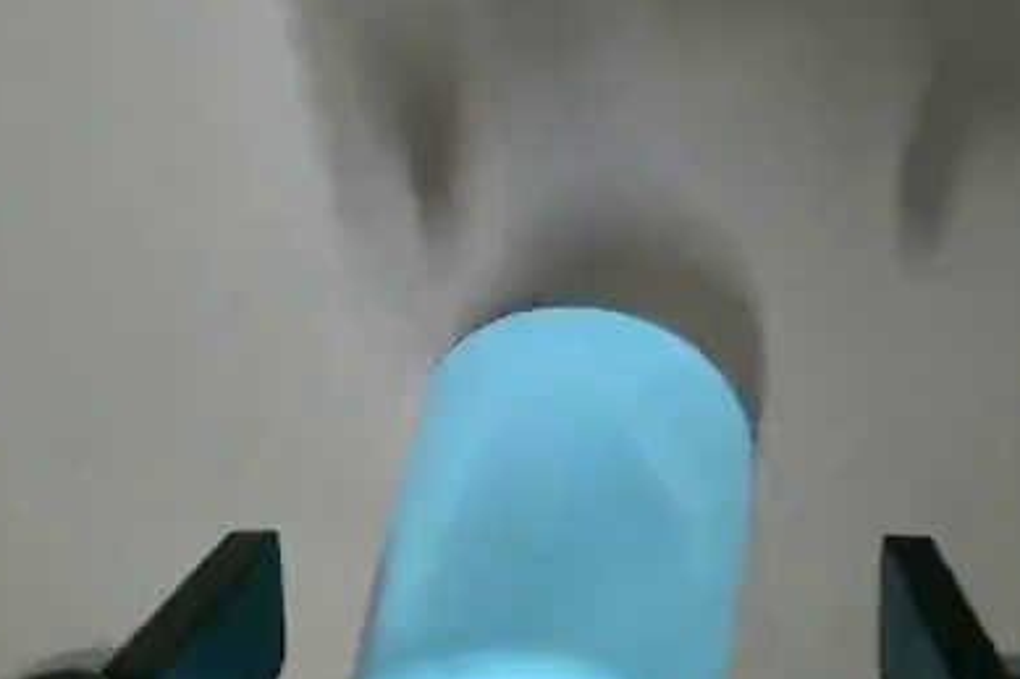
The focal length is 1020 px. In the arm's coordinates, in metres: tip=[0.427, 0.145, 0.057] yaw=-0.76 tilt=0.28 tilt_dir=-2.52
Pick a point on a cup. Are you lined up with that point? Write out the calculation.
Cup: pixel (559, 549)
Going straight down, the gripper lands at: (587, 551)
Error right in the picture ≈ -0.003 m
Error up in the picture ≈ 0.002 m
Picture right, in the arm's axes = (cos(yaw), sin(yaw)) = (cos(-0.76), sin(-0.76)) = (0.725, -0.689)
Picture up, in the arm's axes = (-sin(yaw), cos(yaw)) = (0.689, 0.725)
Move = error right × picture right + error up × picture up = -0.003 × (0.725, -0.689) + 0.002 × (0.689, 0.725) = (-0.001, 0.004) m
Target = tip + move = (0.427, 0.145) + (-0.001, 0.004) = (0.426, 0.149) m
Length of the move = √((-0.001)² + 0.004²) = 0.004 m
Lined up (within 0.02 m)? 0.004 < 0.02, so yes
